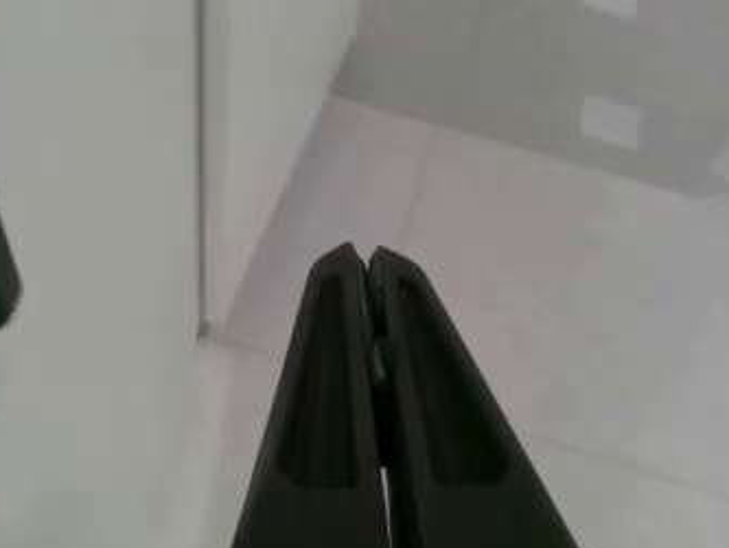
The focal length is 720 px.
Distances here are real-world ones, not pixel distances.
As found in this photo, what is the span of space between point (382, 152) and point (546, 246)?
0.894ft

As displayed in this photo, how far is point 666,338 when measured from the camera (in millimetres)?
926

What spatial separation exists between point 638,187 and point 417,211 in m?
0.346

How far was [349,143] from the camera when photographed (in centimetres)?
105.9

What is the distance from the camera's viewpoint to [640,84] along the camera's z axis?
1.067 metres

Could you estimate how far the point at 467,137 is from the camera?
1.108m

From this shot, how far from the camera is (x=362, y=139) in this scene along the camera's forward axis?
1.068 m

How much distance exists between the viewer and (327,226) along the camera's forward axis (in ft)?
3.154

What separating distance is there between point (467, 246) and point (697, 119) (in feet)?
1.383

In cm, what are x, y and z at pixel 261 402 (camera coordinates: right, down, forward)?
(-11.5, 14.1, 77.3)

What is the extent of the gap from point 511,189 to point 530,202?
0.114 ft

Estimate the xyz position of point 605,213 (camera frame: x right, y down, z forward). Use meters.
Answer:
(0.342, -0.086, 1.042)

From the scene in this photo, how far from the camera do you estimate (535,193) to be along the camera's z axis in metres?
1.048

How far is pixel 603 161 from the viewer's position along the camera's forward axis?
1.099 meters

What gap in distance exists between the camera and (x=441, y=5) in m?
1.032

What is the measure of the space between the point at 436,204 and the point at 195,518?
53.7cm

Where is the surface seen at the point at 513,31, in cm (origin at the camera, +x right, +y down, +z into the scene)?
(21.1, -34.8, 104.0)

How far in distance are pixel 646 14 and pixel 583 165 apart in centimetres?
22.2
